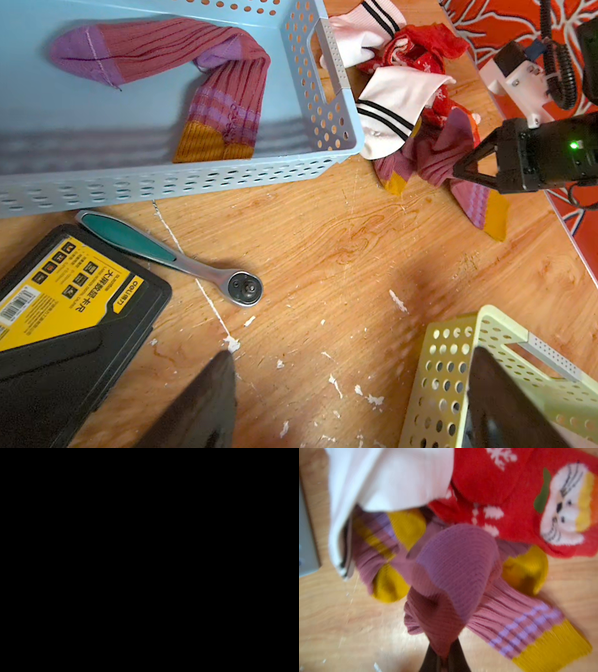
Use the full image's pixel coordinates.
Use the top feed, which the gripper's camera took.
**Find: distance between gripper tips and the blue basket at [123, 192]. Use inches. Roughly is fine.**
9 inches.

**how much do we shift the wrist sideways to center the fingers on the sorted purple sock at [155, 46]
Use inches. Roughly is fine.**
Left by 7 inches.

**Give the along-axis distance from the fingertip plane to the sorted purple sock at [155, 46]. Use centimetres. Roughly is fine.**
27 centimetres.

